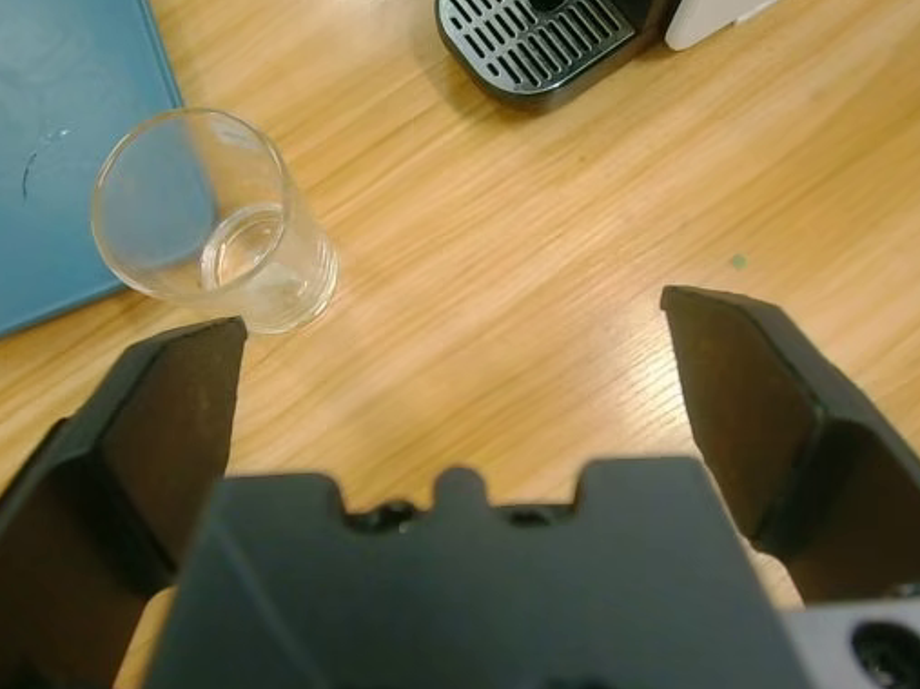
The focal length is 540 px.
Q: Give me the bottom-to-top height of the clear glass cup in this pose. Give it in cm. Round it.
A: 8 cm
